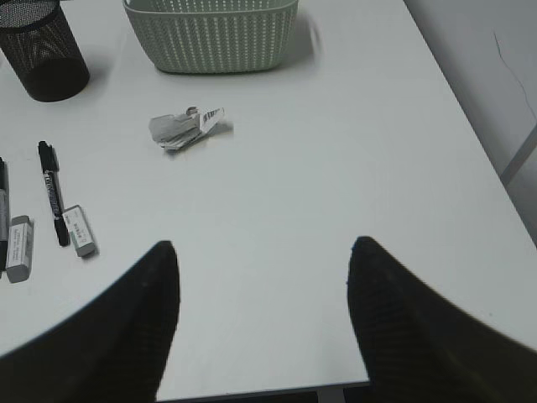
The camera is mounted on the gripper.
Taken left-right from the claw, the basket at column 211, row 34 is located 2 inches to the left.
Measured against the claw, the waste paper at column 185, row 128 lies left.
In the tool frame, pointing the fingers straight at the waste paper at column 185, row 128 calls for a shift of 3 inches to the left and 2 inches down.
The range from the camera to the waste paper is 17 inches.
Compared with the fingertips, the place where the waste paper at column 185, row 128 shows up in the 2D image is higher.
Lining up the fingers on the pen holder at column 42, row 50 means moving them 9 inches to the left and 1 inch up.
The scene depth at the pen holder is 17 inches.
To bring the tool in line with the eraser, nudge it left.
